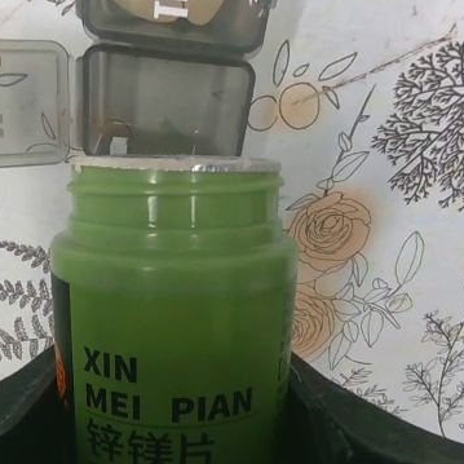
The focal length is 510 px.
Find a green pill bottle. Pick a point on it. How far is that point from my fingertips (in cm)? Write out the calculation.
Where the fingertips would meet: pixel (173, 345), depth ≈ 14.9 cm
Green pill bottle: pixel (169, 397), depth ≈ 8.6 cm
Ahead = object depth − fingertip depth = 8.6 − 14.9 = -6.3 cm
Right of the fingertips ≈ 0.0 cm
Down from the fingertips ≈ 0.1 cm
Total distance = √(ahead² + right² + down²) = √((-6.3)² + 0.0² + 0.1²) = 6.3 cm
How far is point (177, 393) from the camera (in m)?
0.09
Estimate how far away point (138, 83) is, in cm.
11.7
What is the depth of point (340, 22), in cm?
12.4
